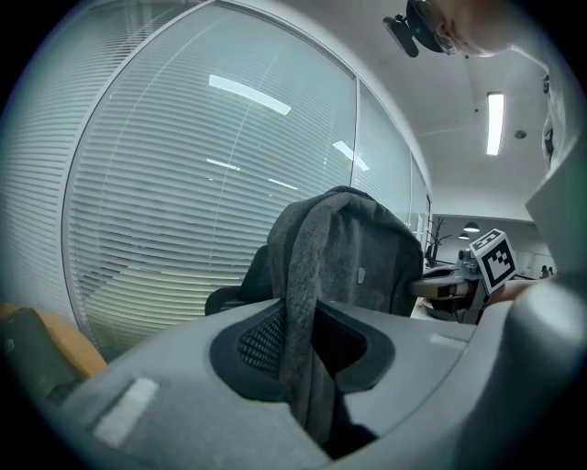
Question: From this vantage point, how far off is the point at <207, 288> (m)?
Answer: Roughly 0.385 meters from the viewpoint.

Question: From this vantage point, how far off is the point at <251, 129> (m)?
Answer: Roughly 0.396 meters from the viewpoint.

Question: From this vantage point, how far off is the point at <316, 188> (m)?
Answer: Roughly 0.562 meters from the viewpoint.

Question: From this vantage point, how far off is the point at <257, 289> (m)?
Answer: Roughly 0.338 meters from the viewpoint.

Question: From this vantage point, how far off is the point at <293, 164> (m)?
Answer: Roughly 0.495 meters from the viewpoint.

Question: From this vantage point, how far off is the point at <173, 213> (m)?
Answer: Roughly 0.317 meters from the viewpoint.

